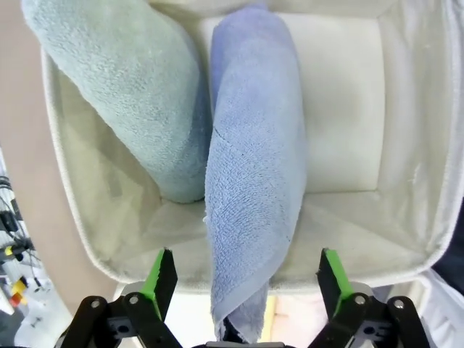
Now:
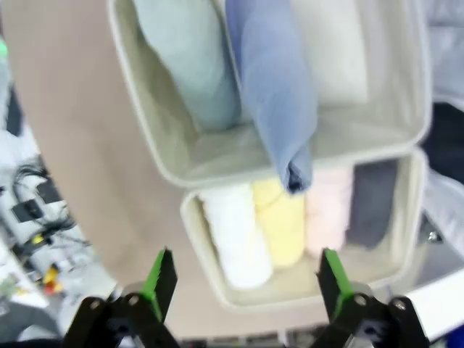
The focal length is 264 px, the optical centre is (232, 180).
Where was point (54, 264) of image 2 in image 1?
[22, 278]
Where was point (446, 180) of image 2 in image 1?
[449, 285]
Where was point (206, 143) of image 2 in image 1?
[163, 219]
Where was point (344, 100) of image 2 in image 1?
[346, 184]
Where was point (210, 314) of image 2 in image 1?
out of view
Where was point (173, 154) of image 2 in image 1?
[114, 232]
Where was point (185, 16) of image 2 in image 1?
[116, 66]
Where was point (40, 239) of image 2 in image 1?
[11, 252]
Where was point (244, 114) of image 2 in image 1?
hidden
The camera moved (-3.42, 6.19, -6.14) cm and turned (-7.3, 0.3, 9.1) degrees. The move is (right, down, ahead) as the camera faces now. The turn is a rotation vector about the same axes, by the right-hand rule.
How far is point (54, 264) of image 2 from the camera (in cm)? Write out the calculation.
Same point in image 1: (22, 278)
Lens distortion: too large to triangulate
Depth ≈ 75.6 cm
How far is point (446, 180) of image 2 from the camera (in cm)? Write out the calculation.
Same point in image 1: (449, 285)
Lens distortion: too large to triangulate
Depth ≈ 33.2 cm
